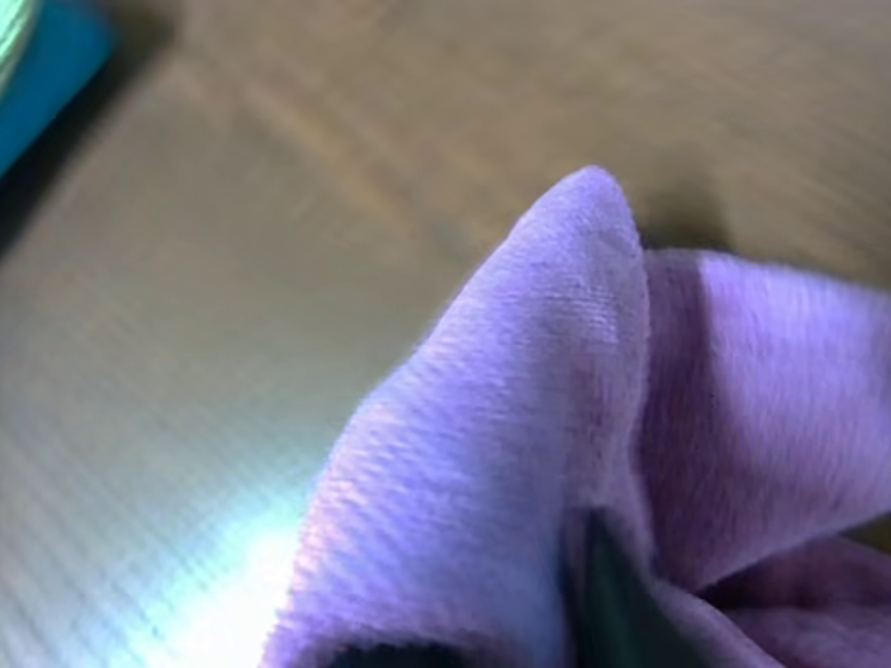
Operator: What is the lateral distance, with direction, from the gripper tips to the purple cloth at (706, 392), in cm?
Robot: 5 to the right
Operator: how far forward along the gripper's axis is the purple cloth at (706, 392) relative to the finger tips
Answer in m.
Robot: 0.07
